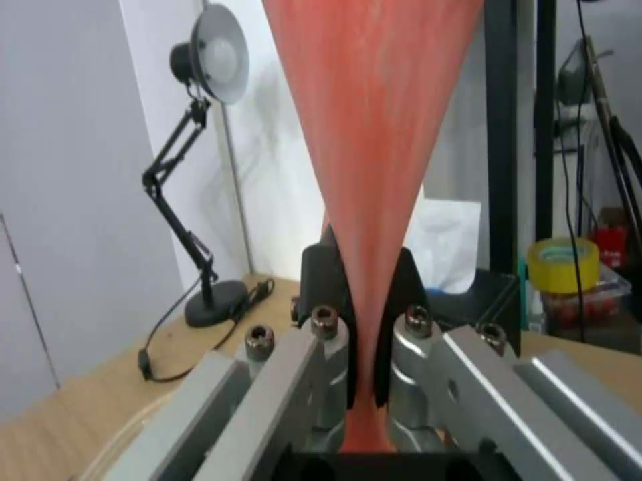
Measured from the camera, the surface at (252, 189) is 86.3cm away.
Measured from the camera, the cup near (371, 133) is 7.8cm away.
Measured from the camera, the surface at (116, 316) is 102.9cm away.
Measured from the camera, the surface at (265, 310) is 70.9cm away.
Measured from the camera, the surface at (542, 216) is 99.9cm away.
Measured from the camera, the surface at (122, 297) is 103.7cm away.
